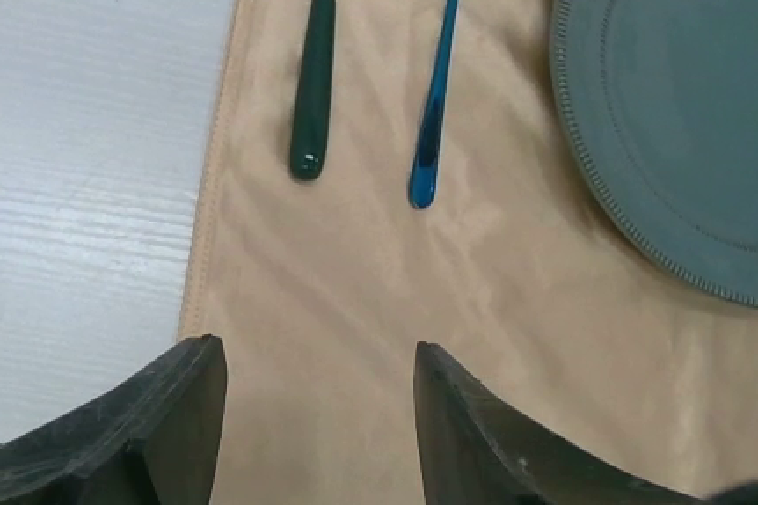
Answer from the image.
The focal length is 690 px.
Moving straight along its axis, the tool tip reaches the level of the dark green handle after 6.2 inches.
The left/right displacement of the dark green handle relative to the tool tip is 0.3 inches to the left.
